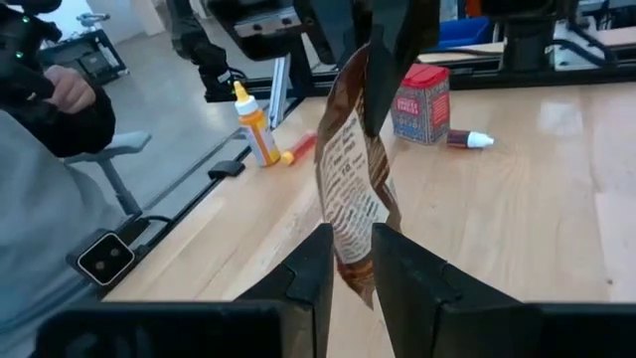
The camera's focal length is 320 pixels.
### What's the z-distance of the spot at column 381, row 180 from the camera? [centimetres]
16 centimetres.

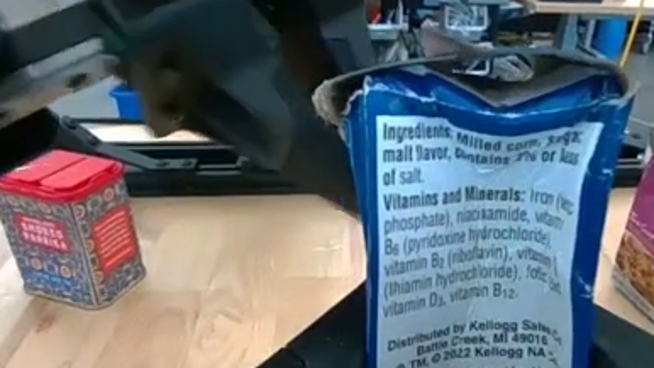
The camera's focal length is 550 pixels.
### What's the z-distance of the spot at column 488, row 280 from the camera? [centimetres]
7 centimetres.

